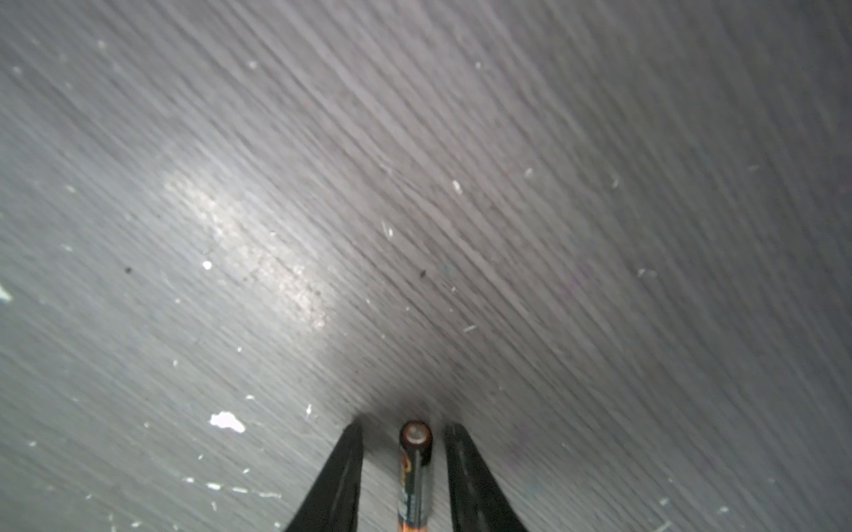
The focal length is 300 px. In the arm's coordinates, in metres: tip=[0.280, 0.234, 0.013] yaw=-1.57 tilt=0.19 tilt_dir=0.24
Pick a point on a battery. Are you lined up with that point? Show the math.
Battery: pixel (415, 465)
Going straight down, the gripper lands at: (403, 439)
Gap right in the picture ≈ 0.004 m
Gap up in the picture ≈ -0.005 m
Picture right, in the arm's axes = (cos(yaw), sin(yaw)) = (cos(-1.57), sin(-1.57)) = (0.001, -1.000)
Picture up, in the arm's axes = (-sin(yaw), cos(yaw)) = (1.000, 0.001)
Move = gap right × picture right + gap up × picture up = 0.004 × (0.001, -1.000) + (-0.005) × (1.000, 0.001) = (-0.005, -0.004) m
Target = tip + move = (0.280, 0.234) + (-0.005, -0.004) = (0.275, 0.230) m
Length of the move = √((-0.005)² + (-0.004)²) = 0.006 m
Lined up (within 0.02 m)? 0.006 < 0.02, so yes
